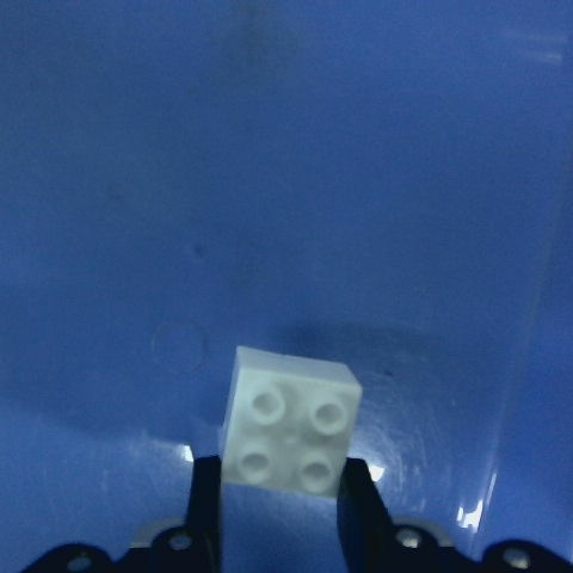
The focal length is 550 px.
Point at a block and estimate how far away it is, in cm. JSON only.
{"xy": [293, 406], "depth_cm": 14.5}
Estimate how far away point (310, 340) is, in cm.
17.0
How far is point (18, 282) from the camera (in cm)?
16.1
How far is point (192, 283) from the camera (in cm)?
16.5
